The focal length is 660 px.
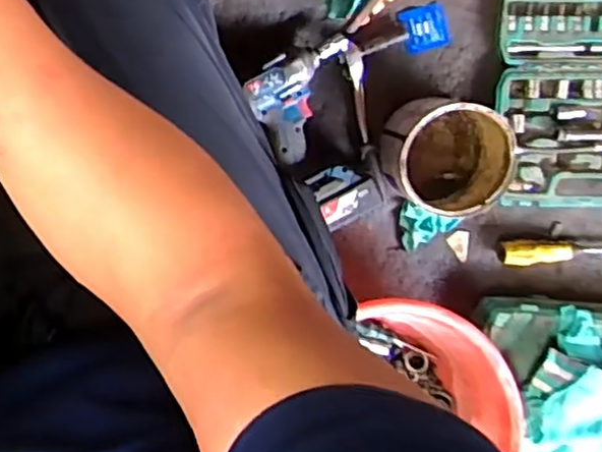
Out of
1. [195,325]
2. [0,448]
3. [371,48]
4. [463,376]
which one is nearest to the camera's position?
[195,325]

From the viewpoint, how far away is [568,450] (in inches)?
43.11

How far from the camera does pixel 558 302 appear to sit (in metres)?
1.113

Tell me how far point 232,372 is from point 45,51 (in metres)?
0.192

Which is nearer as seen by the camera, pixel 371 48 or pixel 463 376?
pixel 371 48

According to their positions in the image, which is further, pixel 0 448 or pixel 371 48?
pixel 371 48

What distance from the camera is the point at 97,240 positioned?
1.171 feet

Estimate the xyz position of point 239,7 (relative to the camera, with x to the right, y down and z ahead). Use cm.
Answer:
(-9.0, -31.4, 92.6)

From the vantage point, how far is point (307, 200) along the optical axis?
1.882 feet

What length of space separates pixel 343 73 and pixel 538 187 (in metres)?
0.314

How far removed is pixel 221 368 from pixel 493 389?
806 mm

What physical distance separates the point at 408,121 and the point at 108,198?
0.672 metres

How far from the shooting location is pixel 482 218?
111.9 centimetres

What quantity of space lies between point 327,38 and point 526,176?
343 millimetres

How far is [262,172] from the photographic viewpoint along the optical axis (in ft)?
1.733

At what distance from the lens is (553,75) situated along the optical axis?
1023 mm

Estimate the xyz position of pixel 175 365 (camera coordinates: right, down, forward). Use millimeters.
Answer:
(-69, 73, 357)

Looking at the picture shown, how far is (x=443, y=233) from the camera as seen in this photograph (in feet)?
3.626

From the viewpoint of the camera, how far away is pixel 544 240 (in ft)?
3.705

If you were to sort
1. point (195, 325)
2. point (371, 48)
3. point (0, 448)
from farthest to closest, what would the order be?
point (371, 48)
point (0, 448)
point (195, 325)

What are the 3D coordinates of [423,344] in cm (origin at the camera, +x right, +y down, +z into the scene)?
(16.4, 16.9, 110.7)

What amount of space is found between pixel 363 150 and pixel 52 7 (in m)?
0.619
